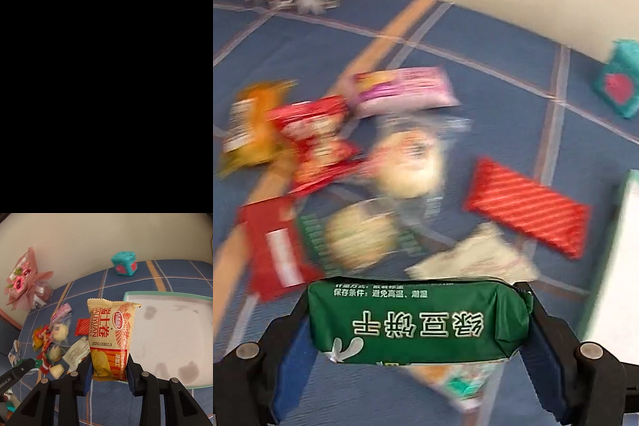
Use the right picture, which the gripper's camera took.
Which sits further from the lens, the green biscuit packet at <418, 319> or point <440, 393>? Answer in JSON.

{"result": "point <440, 393>"}

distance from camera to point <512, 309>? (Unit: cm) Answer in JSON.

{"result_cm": 8.9}

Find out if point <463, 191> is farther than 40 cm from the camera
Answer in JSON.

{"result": false}

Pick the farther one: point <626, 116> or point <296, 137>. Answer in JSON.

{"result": "point <626, 116>"}

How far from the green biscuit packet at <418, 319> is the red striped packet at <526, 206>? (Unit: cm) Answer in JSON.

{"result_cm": 21.6}

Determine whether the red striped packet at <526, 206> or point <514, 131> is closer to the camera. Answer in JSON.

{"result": "red striped packet at <526, 206>"}

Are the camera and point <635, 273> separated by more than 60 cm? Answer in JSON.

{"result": false}

